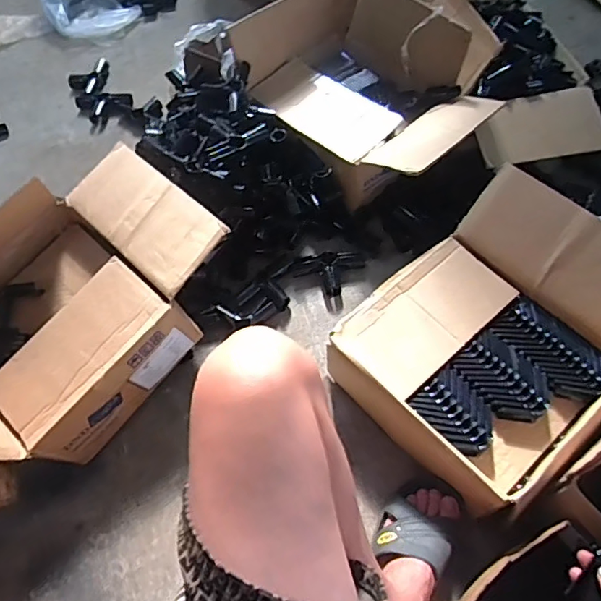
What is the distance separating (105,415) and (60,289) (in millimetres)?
238

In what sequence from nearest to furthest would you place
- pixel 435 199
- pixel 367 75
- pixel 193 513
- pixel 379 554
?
pixel 193 513 < pixel 379 554 < pixel 435 199 < pixel 367 75

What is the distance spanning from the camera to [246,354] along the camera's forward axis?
17.37 inches

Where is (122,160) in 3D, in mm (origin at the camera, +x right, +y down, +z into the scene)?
(-299, -236, 861)

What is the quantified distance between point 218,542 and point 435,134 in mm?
762

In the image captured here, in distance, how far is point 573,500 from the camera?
0.657m

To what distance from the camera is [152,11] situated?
4.628 feet

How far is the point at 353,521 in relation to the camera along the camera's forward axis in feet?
1.789

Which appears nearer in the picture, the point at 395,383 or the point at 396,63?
the point at 395,383

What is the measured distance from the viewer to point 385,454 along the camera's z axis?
80.3cm

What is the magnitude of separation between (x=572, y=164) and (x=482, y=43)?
12.15 inches

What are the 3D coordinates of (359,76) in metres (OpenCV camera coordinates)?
(0.126, -0.483, 1.087)

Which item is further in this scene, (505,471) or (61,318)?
(61,318)

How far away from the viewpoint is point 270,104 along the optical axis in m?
1.034

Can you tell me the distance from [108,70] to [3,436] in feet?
3.163

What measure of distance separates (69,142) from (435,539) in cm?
108.8

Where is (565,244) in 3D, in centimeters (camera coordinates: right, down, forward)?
(38.1, -8.1, 74.2)

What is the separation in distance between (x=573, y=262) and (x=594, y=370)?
0.504ft

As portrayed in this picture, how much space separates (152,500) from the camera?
796 mm

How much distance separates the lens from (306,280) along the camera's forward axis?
37.83 inches

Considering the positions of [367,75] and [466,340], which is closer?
[466,340]

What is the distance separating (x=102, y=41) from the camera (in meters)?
1.353

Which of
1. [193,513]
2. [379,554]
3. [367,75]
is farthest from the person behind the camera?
[367,75]
